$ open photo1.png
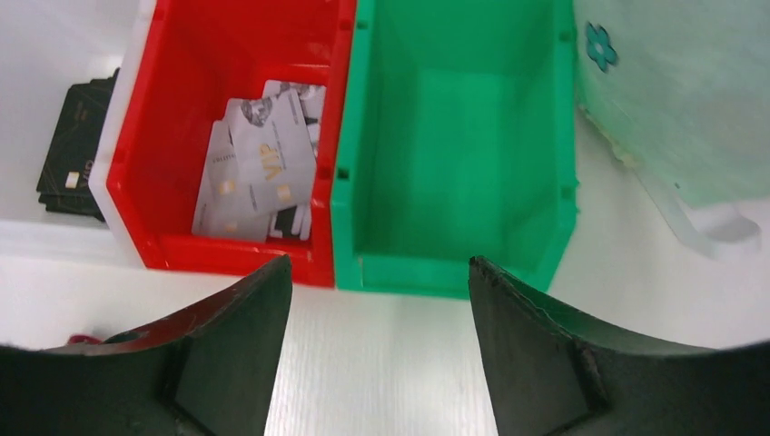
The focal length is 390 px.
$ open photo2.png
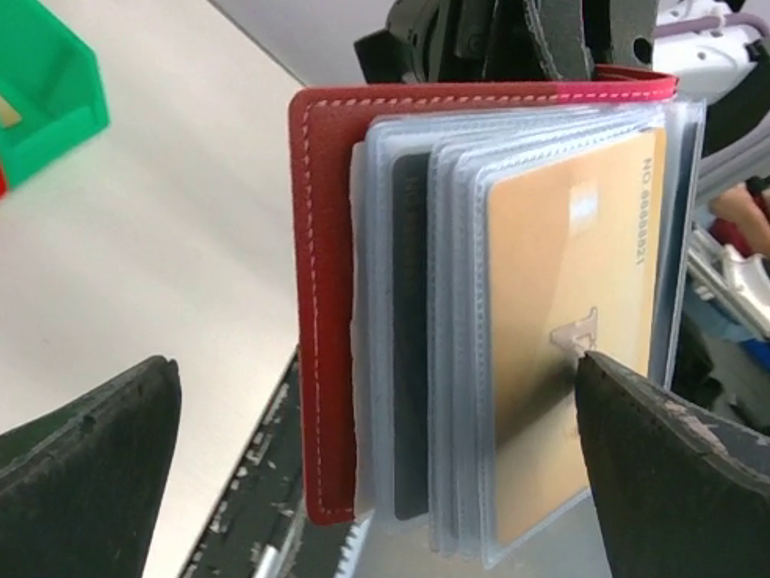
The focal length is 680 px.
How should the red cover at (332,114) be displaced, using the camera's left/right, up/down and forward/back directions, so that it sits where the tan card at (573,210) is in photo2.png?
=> right 2.0 in, down 0.7 in, forward 0.2 in
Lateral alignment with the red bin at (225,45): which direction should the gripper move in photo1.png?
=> left
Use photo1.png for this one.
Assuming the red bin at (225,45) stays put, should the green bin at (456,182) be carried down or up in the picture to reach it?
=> up
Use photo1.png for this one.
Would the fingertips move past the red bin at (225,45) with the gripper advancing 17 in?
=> yes
